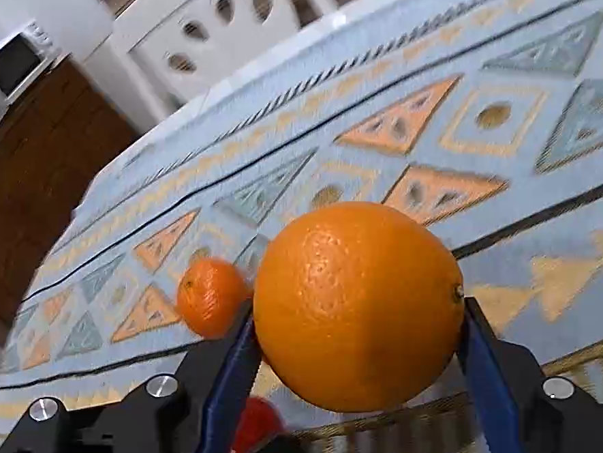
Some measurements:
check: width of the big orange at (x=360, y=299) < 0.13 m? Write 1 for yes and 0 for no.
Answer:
1
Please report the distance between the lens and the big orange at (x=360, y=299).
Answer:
~0.092 m
